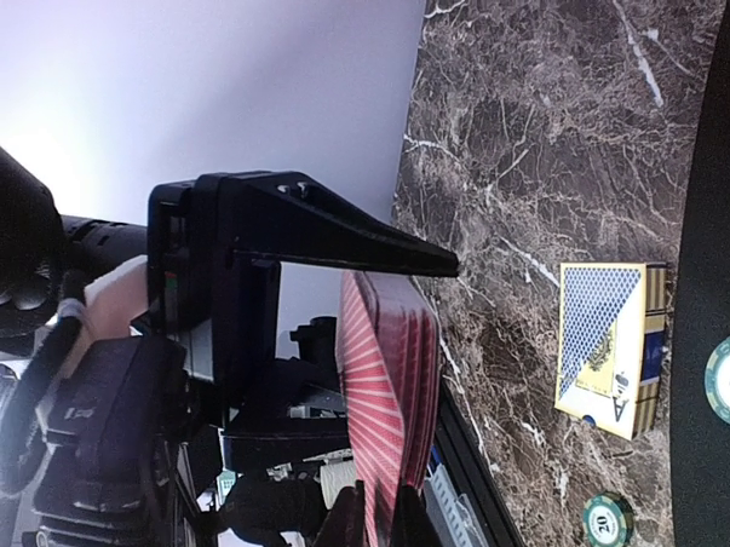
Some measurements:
- planar end effector move to the green chip near (609, 523): Right: 14.0 cm, down: 12.3 cm
- hand lateral shift for the blue-and-yellow card box near (611, 303): Right: 12.1 cm
